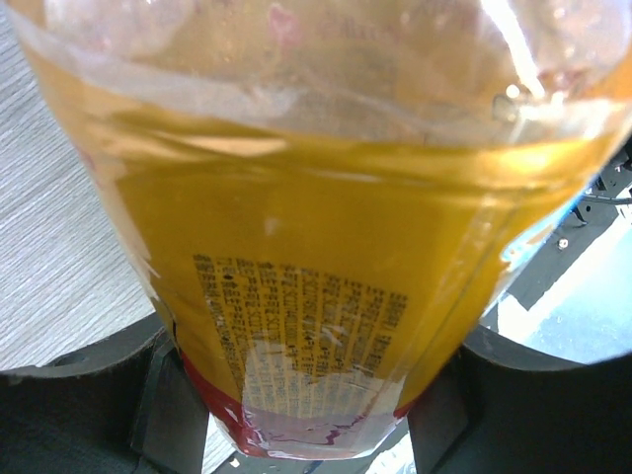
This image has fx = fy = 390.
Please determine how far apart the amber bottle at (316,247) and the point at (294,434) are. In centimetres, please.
7.3 cm.

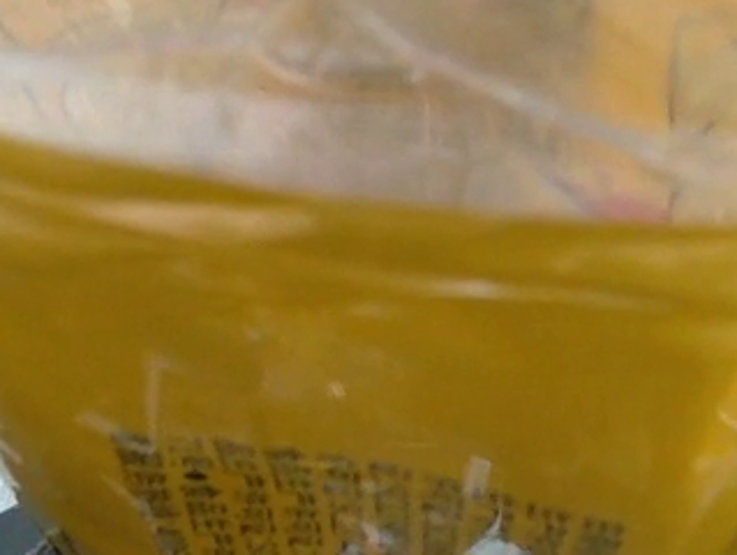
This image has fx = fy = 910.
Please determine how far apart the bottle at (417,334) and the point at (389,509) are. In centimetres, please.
1.4 cm.

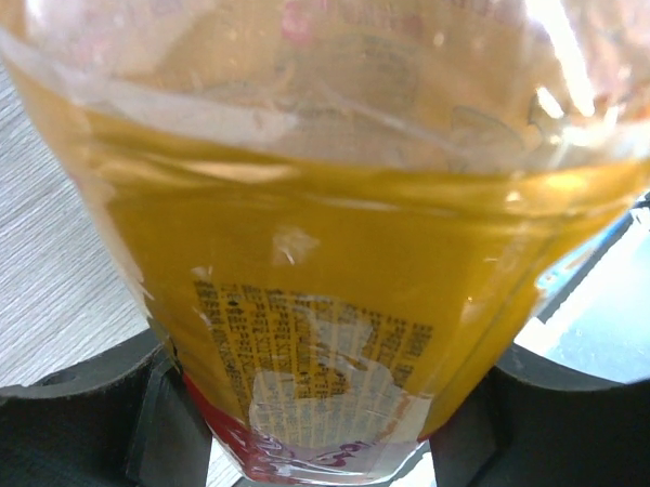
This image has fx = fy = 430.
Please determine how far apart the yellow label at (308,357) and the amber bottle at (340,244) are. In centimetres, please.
2.3 cm.

